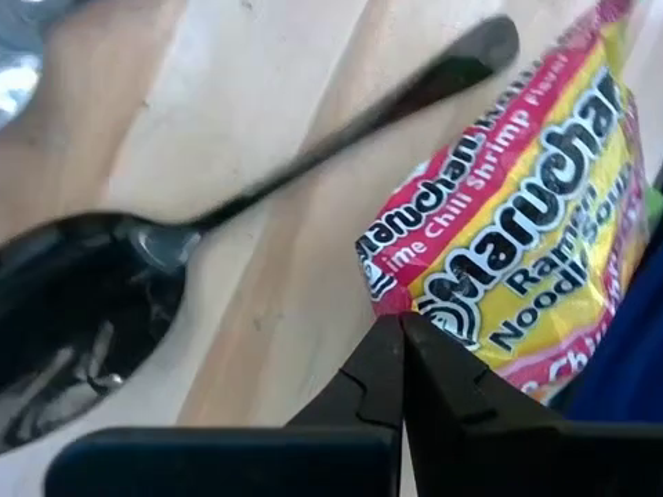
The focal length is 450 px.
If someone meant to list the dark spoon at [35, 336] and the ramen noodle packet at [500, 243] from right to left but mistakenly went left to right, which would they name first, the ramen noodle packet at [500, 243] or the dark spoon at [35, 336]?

The dark spoon.

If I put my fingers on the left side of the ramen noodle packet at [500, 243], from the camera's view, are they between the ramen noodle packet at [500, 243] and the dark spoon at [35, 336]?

Yes.

